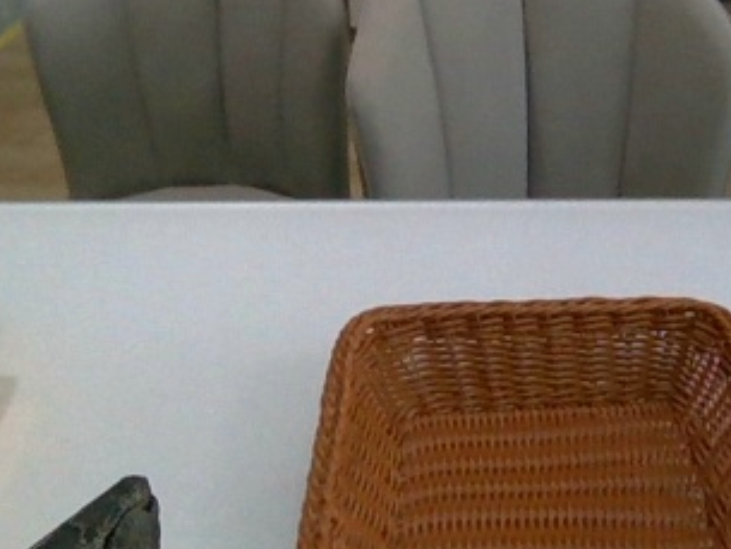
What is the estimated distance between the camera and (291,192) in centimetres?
145.6

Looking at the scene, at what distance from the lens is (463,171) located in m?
1.175

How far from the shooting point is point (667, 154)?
108.9cm

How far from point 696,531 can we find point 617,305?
0.475ft

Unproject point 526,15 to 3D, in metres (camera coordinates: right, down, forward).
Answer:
(0.190, -0.304, 1.112)

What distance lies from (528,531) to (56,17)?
111.2 centimetres

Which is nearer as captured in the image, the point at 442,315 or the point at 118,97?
the point at 442,315

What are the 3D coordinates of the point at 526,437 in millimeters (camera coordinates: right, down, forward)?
(97, 98, 567)

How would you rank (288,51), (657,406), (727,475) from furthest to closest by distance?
(288,51)
(657,406)
(727,475)

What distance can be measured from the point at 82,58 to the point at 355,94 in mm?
544

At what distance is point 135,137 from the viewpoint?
1.501 meters

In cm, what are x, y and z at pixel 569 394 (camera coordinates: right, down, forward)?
(12.7, 7.5, 58.3)

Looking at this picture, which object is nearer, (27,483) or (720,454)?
(720,454)

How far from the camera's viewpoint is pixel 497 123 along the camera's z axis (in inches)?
45.35

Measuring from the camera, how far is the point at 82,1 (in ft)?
4.529

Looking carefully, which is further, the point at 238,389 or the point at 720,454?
the point at 238,389

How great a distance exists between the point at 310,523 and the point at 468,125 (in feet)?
2.544

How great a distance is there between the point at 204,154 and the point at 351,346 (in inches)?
39.60

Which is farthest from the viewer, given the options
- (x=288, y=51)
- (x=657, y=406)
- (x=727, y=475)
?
(x=288, y=51)

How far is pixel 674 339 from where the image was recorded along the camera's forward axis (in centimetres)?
56.7

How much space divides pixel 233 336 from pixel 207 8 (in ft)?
2.751

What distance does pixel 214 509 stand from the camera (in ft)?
1.838

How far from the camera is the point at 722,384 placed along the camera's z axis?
0.526m
